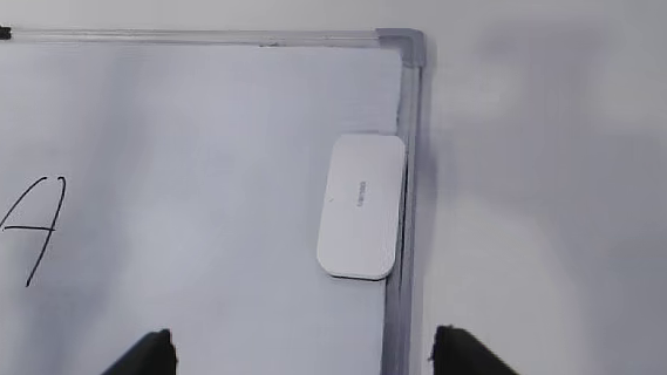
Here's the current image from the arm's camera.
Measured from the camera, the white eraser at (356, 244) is 17.7 inches away.
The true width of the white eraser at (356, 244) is 2.4 inches.
